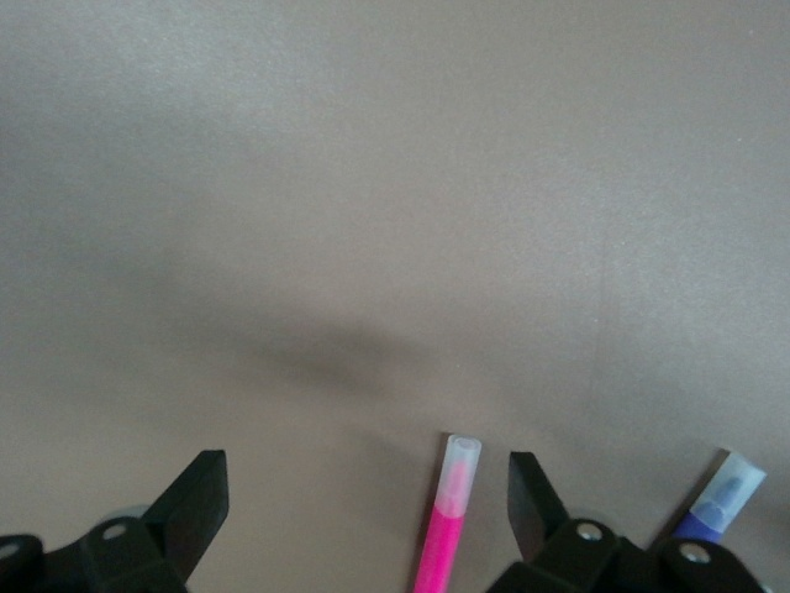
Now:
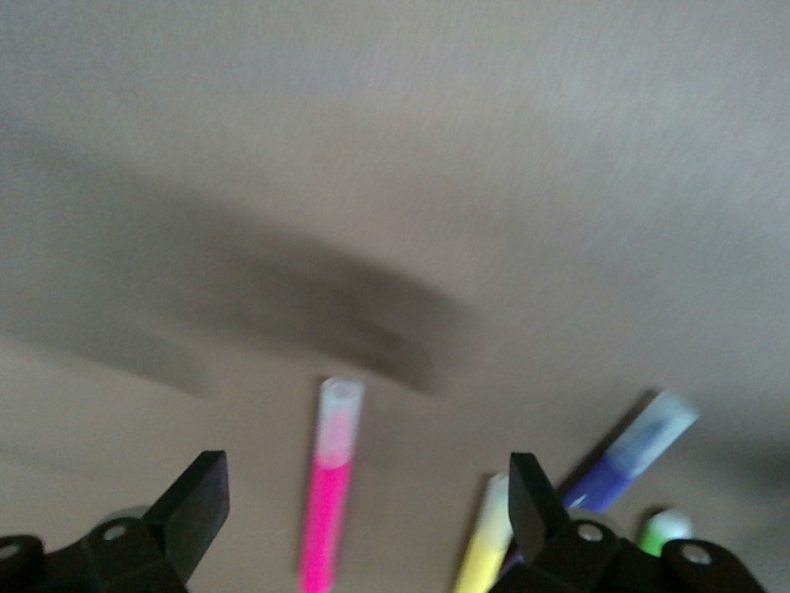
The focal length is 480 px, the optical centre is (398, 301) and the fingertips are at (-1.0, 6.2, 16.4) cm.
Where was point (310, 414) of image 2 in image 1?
[432, 470]
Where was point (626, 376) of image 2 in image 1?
[698, 434]
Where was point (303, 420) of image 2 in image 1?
[425, 474]
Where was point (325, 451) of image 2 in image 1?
[446, 501]
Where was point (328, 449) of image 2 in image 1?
[450, 499]
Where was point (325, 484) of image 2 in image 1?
[443, 534]
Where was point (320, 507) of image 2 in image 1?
[437, 556]
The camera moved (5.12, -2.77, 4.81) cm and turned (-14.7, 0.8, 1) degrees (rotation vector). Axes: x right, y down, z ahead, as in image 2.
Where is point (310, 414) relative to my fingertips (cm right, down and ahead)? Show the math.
Match in image 1: (432, 470)
Lens distortion: small
Corrected for the turn = (432, 470) rotated by (14.7, -0.8, -1) degrees = (425, 340)
Disparity in x = 425 − 310 = 115 px
Pixels from centre = 425 − 398 = 27 px
Depth = (focal length × move right − pixels from centre × move ahead) ÷ disparity = (480 × 5.12 − 27 × 4.81) ÷ 115 = (2457.6 − 129.87) ÷ 115 = 2327.73 ÷ 115 = 20.2 cm
Right of the camera = (x − centre x) × depth ÷ focal length = (310 − 398) × 20.2 ÷ 480 = -3.7 cm
Down from the camera = (y − centre y) × depth ÷ focal length = (414 − 301) × 20.2 ÷ 480 = 4.8 cm
Offset = (right, down, depth) − fingertips = (-3.7, 4.8, 20.2) − (-1.0, 6.2, 16.4) = (-2.7, -1.4, 3.8) cm
Between the fingers? no
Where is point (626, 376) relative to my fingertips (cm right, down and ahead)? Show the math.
Match in image 1: (698, 434)
Lens distortion: small
Corrected for the turn = (698, 434) rotated by (14.7, -0.8, -1) degrees = (680, 302)
Disparity in y = 302 − 376 = -74 px
Pixels from centre = 302 − 301 = 1 px
Depth = (focal length × move down − pixels from centre × move ahead) ÷ disparity = (480 × (-2.77) − 1 × 4.81) ÷ (-74) = (-1329.6 − 4.81) ÷ (-74) = -1334.41 ÷ (-74) = 18.0 cm
Right of the camera = (x − centre x) × depth ÷ focal length = (626 − 398) × 18.0 ÷ 480 = 8.6 cm
Down from the camera = (y − centre y) × depth ÷ focal length = (376 − 301) × 18.0 ÷ 480 = 2.8 cm
Offset = (right, down, depth) − fingertips = (8.6, 2.8, 18.0) − (-1.0, 6.2, 16.4) = (9.6, -3.4, 1.6) cm
Between the fingers? no
